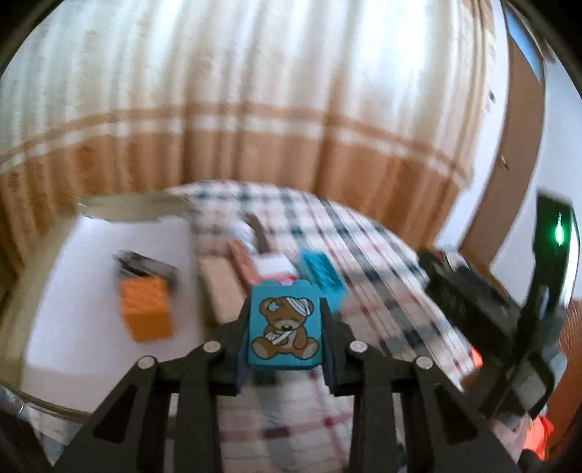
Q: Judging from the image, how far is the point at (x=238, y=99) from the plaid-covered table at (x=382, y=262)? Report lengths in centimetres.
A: It's about 42.0 cm.
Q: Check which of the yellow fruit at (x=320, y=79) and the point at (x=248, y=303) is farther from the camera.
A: I can't spot any yellow fruit.
